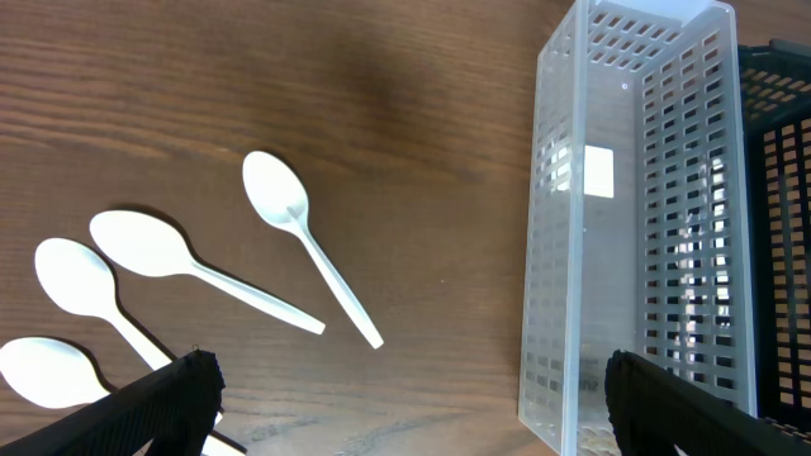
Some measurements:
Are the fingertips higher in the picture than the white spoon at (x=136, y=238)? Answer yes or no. no
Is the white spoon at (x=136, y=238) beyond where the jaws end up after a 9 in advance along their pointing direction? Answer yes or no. no
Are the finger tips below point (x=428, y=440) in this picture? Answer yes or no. no
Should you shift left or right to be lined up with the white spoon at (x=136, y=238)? left
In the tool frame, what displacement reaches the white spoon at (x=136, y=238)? 7.5 in to the left, then 2.3 in down, then 7.1 in forward
